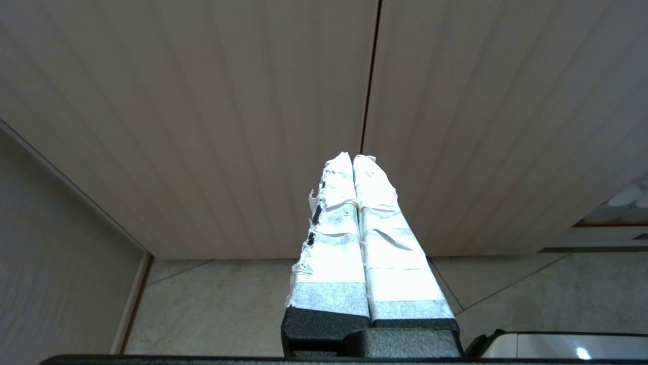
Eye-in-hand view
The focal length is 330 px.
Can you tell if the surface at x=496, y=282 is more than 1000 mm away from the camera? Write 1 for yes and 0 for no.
0
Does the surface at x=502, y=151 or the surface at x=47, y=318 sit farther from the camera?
The surface at x=47, y=318.
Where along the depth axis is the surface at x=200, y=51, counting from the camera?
About 300 mm.
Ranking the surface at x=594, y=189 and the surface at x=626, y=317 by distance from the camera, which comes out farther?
The surface at x=626, y=317.
